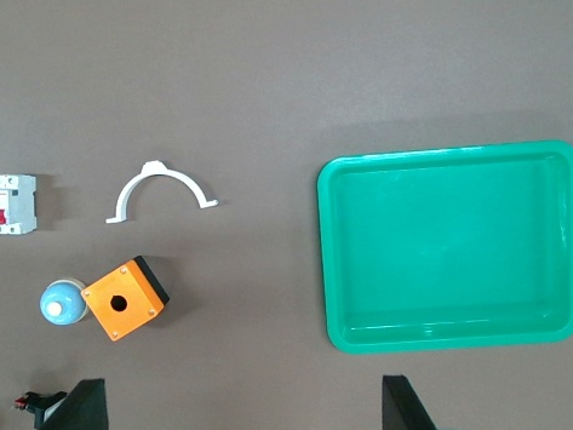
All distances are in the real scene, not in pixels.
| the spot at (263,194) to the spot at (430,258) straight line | 0.241 metres |
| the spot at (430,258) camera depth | 0.636 metres |
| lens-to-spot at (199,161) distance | 0.630 metres |
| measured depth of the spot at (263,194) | 0.633 metres |
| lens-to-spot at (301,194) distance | 0.632 metres |
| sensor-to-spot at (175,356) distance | 0.665 metres |
